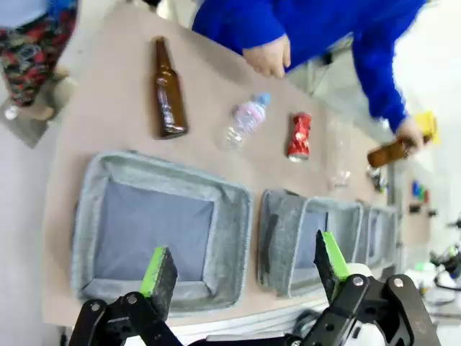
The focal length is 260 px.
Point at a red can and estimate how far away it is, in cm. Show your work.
Position in the image: (299, 135)
Edge pixels: (298, 161), (300, 113)
Size in pixels = sqrt((300 - 298)^2 + (161 - 113)^2) = 48 px
True size ≈ 12.4 cm
Depth = focal length * true size / size in pixels = 260 * 12.4 / 48 = 67.2 cm
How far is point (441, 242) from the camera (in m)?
2.424
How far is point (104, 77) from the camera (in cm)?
39.5
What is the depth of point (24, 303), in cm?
82.5
